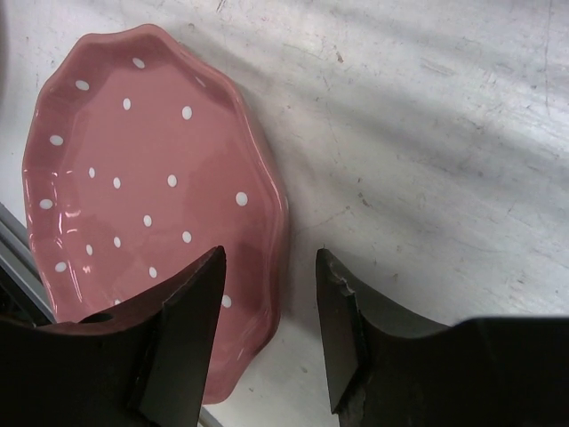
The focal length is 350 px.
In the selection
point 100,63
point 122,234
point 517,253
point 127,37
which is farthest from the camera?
point 122,234

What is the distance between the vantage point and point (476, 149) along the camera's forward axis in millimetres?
119

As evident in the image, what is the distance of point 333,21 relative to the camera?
13.7 centimetres

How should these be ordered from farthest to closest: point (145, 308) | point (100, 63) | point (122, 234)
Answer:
point (122, 234) > point (100, 63) > point (145, 308)

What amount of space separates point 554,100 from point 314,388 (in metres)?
0.15

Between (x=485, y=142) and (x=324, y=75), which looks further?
(x=324, y=75)

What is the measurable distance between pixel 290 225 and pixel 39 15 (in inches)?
8.93

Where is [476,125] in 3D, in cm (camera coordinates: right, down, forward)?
(6.6, -3.2, 11.8)

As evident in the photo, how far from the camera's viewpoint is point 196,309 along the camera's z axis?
98 millimetres

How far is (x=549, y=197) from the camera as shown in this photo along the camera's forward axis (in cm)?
11.1

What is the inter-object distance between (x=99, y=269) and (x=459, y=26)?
22.7 centimetres

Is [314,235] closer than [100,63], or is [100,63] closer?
[314,235]

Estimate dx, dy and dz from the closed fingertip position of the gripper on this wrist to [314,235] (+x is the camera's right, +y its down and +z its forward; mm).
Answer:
(19, -9, 4)

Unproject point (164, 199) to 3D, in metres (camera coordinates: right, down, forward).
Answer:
(-0.063, -0.010, 0.182)

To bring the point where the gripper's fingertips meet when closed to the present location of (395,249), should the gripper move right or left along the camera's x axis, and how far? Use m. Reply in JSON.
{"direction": "right", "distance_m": 0.050}

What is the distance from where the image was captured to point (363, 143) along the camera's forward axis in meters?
0.14

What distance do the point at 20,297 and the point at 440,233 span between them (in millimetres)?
337

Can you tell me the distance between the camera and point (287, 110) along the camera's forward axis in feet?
0.50

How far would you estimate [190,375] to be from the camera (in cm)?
9.2

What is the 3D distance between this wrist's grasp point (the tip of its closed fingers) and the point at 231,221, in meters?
0.03

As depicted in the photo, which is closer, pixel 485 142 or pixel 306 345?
pixel 485 142

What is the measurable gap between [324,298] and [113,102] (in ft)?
0.52

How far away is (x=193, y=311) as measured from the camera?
0.09 metres

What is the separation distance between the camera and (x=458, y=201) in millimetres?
124

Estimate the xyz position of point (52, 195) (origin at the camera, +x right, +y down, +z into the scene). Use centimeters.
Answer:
(-15.2, -1.5, 22.7)

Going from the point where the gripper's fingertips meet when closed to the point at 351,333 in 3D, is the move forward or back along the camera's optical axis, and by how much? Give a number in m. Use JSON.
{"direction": "back", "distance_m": 0.067}

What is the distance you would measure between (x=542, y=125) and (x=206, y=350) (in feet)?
0.42
